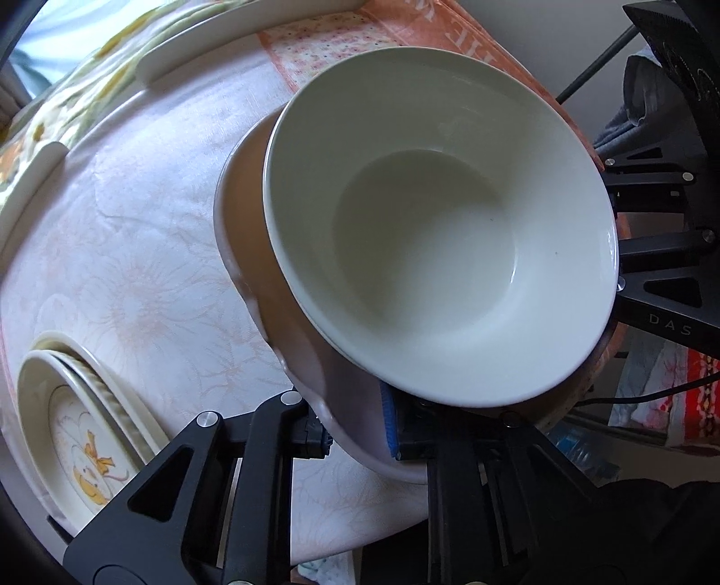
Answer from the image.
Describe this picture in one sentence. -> A black gripper is at a white bowl above a larger pinkish dish with a wavy edge, on a round, pale table with some smaller dishes off to one side.
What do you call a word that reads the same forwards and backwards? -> It is called a palindrome.
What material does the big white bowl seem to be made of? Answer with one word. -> Ceramic
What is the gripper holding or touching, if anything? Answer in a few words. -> The edge of a white bowl
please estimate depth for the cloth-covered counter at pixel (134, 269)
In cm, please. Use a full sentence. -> Along the camera's viewing axis, the cloth-covered counter at pixel (134, 269) is 12.9 centimeters out.
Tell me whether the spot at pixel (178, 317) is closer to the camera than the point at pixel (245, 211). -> no
